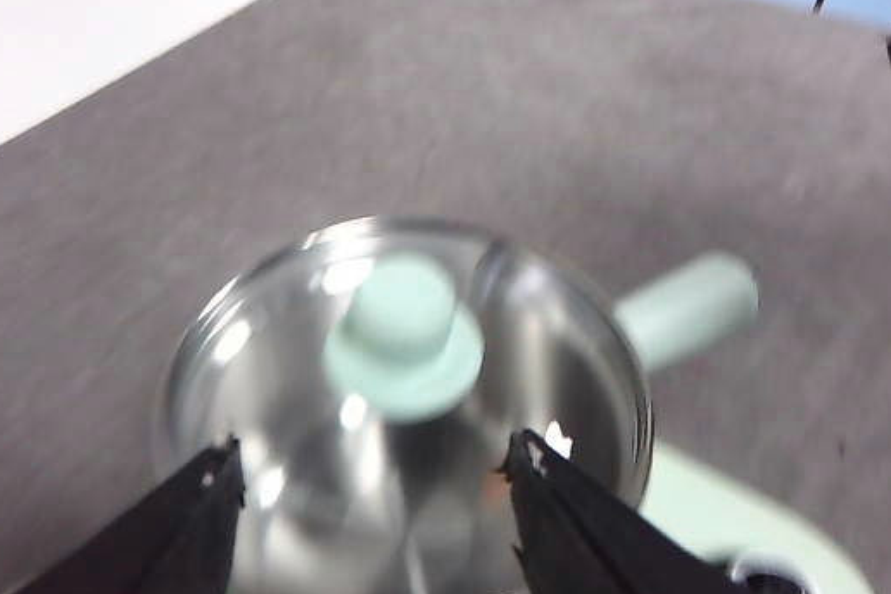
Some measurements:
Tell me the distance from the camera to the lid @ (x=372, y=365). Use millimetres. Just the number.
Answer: 243
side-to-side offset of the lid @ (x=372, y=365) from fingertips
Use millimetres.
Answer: 2 left
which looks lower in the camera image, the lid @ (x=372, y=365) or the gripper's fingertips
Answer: the gripper's fingertips
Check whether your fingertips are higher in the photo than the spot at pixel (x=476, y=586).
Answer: yes
